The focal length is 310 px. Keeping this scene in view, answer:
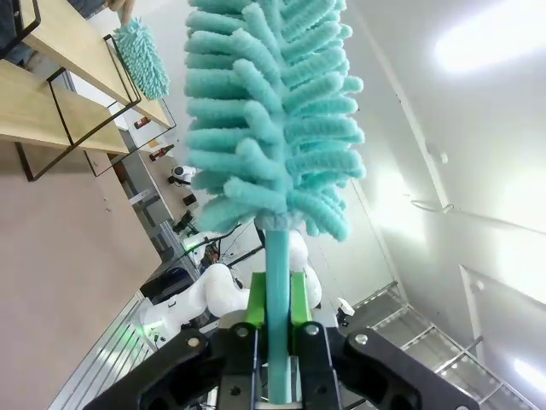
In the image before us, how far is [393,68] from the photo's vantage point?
1.949m

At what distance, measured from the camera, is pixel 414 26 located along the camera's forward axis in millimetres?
1501

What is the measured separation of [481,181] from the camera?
1655 millimetres

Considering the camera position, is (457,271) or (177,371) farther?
(457,271)

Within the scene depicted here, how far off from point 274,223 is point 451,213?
8.039 feet

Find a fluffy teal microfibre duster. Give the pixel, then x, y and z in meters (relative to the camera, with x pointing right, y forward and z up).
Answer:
[269, 110], at (-0.001, 0.102, 0.034)

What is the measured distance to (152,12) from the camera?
236.3cm

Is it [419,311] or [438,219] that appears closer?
[438,219]

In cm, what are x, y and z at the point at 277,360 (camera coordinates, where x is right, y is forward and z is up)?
(0.2, 11.7, -6.2)

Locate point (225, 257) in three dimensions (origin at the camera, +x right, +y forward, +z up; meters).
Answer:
(-0.483, 3.101, -0.485)

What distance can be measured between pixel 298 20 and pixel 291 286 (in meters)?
0.107

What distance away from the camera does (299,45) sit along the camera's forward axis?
0.101 metres

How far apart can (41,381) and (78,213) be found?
530mm

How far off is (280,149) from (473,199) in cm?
218.6

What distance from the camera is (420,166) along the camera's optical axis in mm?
2273

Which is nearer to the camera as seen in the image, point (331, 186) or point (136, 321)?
point (331, 186)

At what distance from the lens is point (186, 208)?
2.540 metres

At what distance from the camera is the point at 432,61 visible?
5.051ft
